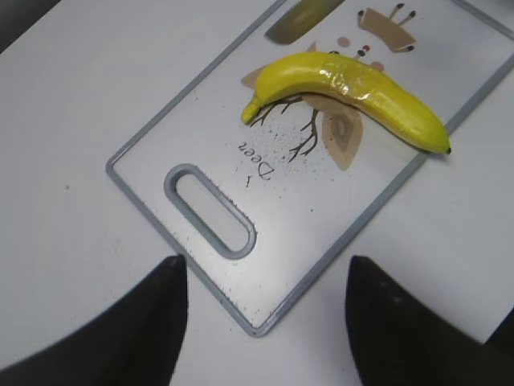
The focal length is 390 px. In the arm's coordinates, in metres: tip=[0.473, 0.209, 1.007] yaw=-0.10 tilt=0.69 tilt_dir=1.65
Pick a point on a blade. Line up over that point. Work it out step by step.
Blade: at (303, 16)
Spot straight below the gripper: (299, 304)
Offset right in the image ≈ 0.011 m
Offset up in the image ≈ 0.282 m
Image right, in the arm's axes = (cos(yaw), sin(yaw)) = (cos(-0.10), sin(-0.10)) = (0.995, -0.100)
Image up, in the arm's axes = (-sin(yaw), cos(yaw)) = (0.100, 0.995)
Move = offset right × image right + offset up × image up = 0.011 × (0.995, -0.100) + 0.282 × (0.100, 0.995) = (0.039, 0.279) m
New position = tip + move = (0.473, 0.209) + (0.039, 0.279) = (0.512, 0.488) m
Distance to move = √(0.039² + 0.279²) = 0.282 m
Lined up before the move (within 0.02 m)? 0.282 ≥ 0.02, so no
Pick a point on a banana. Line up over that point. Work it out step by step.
Banana: at (334, 75)
Spot straight below the gripper: (299, 304)
Offset right in the image ≈ 0.036 m
Offset up in the image ≈ 0.194 m
Image right, in the arm's axes = (cos(yaw), sin(yaw)) = (cos(-0.10), sin(-0.10)) = (0.995, -0.100)
Image up, in the arm's axes = (-sin(yaw), cos(yaw)) = (0.100, 0.995)
Move = offset right × image right + offset up × image up = 0.036 × (0.995, -0.100) + 0.194 × (0.100, 0.995) = (0.055, 0.189) m
New position = tip + move = (0.473, 0.209) + (0.055, 0.189) = (0.528, 0.398) m
Distance to move = √(0.055² + 0.189²) = 0.197 m
Lined up before the move (within 0.02 m)? 0.197 ≥ 0.02, so no
